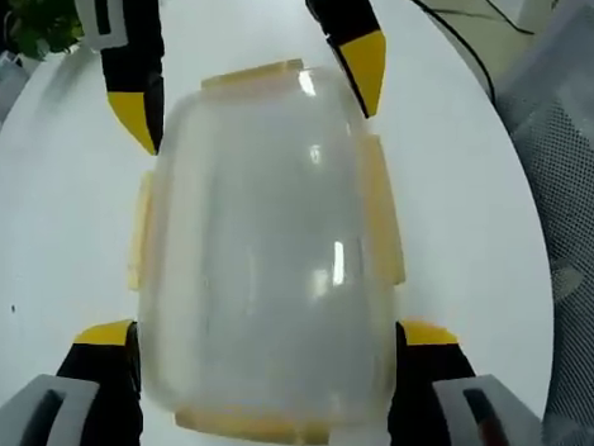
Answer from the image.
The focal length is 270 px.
Q1. Let me know whether pixel (132,311) is farther from the camera than 300 mm. Reply YES or NO.
A1. NO

Q2. Let me know whether pixel (285,51) is farther from the camera than 350 mm. Reply YES or NO.
A2. NO

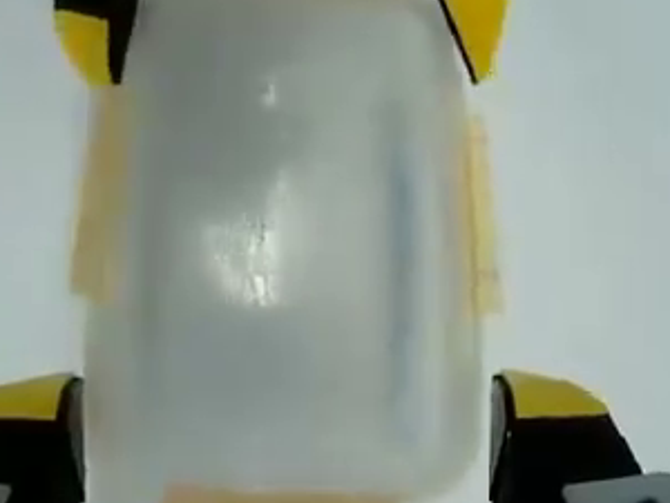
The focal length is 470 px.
Q3. Let me know whether pixel (242,188) is farther from the camera than 500 mm. Reply YES or NO.
A3. NO

Q4. Let me know whether pixel (490,260) is farther from the camera than 90 mm. Reply YES or NO.
A4. YES

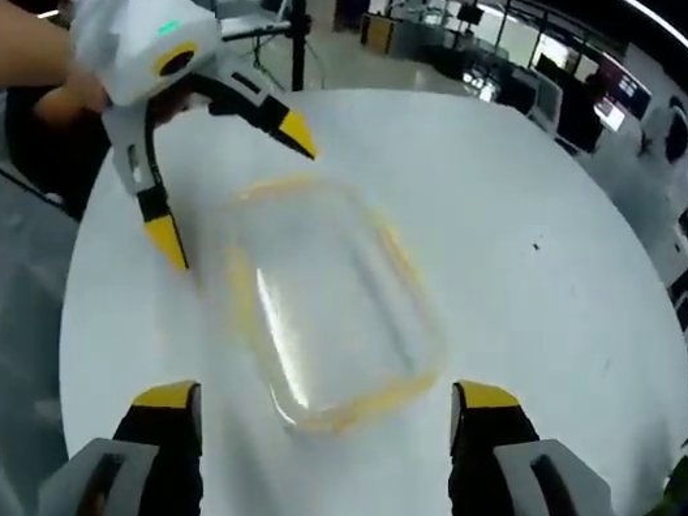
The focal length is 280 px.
Q5. Let me know whether pixel (349,385) is farther from the camera than 300 mm. Reply YES or NO.
A5. NO

Q6. Let me know whether pixel (529,278) is farther from the camera than 200 mm. Reply YES or NO.
A6. YES

